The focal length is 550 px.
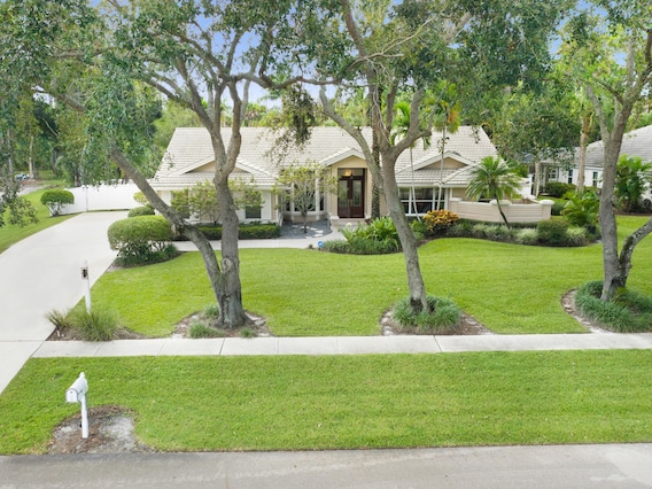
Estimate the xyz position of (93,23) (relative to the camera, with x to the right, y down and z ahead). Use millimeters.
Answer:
(-3752, -3567, 8751)

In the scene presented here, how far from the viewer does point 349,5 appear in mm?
10318

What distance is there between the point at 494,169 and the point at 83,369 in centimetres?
1699

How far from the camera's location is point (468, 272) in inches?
621

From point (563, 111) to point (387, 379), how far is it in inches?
311

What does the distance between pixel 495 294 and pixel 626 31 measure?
259 inches

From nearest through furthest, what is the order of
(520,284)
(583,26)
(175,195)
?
(583,26)
(520,284)
(175,195)

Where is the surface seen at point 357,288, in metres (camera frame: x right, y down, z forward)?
(0.82, 1.15, 14.29)

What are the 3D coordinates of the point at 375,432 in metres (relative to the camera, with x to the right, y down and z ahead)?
(0.68, 2.55, 7.45)

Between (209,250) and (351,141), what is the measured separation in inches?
675

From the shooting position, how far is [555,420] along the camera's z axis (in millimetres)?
7753

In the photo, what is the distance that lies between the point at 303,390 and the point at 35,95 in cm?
778

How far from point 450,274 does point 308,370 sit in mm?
7354

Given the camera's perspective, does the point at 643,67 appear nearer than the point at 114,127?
No

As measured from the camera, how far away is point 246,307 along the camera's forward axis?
1289 centimetres

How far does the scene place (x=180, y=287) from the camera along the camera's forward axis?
14.4m

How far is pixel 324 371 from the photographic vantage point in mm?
9346

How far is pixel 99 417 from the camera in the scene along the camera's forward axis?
7.82 meters

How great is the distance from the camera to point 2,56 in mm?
7877

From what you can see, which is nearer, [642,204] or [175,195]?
[175,195]

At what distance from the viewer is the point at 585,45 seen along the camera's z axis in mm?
10121

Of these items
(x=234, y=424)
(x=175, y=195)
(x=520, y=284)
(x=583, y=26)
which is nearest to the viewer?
(x=234, y=424)

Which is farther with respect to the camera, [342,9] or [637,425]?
[342,9]
